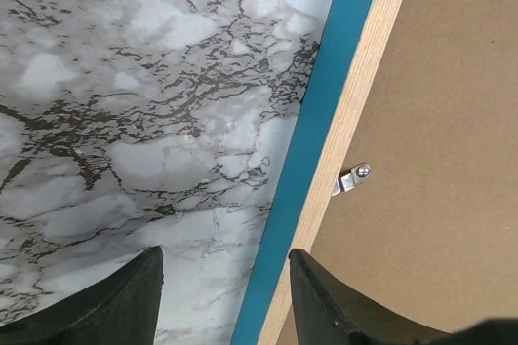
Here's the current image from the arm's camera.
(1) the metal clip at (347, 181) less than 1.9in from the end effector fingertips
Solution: No.
